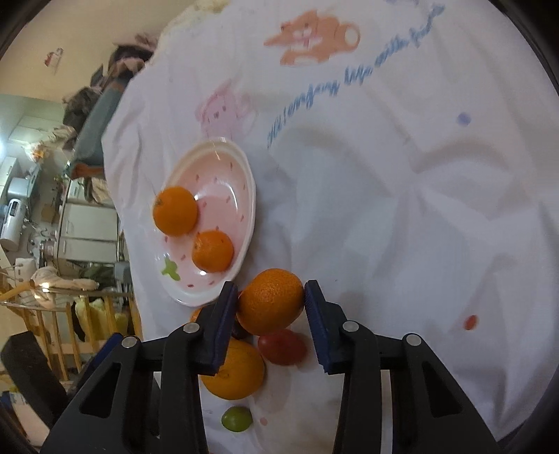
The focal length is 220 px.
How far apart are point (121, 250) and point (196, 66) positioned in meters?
2.378

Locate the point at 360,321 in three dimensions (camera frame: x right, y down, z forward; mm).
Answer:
(58, 58, 124)

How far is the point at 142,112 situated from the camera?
0.464 metres

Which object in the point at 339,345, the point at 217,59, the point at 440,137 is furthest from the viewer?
the point at 217,59

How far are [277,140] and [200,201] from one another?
136 mm

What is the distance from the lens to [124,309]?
5.422 ft

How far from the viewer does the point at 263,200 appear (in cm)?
20.1

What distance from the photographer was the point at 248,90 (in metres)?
0.226

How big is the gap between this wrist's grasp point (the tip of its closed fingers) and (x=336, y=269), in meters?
0.050

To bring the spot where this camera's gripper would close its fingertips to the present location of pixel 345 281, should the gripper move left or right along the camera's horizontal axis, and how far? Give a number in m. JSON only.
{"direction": "right", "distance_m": 0.050}

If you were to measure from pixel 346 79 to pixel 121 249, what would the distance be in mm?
2626

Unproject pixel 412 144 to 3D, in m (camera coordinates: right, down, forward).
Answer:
(0.102, -0.064, 0.121)

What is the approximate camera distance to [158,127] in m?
0.377

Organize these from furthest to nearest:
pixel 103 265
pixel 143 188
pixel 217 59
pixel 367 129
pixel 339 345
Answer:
pixel 103 265, pixel 143 188, pixel 217 59, pixel 367 129, pixel 339 345

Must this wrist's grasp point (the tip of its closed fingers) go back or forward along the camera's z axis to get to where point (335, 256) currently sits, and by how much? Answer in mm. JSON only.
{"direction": "forward", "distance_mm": 19}

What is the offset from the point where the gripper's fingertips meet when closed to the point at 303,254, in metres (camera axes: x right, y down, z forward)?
(0.024, -0.019, 0.037)

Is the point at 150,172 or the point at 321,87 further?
the point at 150,172

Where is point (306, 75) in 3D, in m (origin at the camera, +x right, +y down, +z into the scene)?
(0.035, -0.155, 0.170)

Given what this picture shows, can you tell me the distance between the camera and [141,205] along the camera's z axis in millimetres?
354

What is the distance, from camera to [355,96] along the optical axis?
0.146 metres

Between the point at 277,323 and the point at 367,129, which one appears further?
the point at 367,129

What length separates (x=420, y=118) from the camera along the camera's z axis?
114 mm

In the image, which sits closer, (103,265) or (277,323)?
(277,323)

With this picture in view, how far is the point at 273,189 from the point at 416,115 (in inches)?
5.57

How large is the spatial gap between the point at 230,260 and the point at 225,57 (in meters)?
0.339

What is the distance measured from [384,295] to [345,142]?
0.111 metres

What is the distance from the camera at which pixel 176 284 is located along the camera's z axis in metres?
0.248
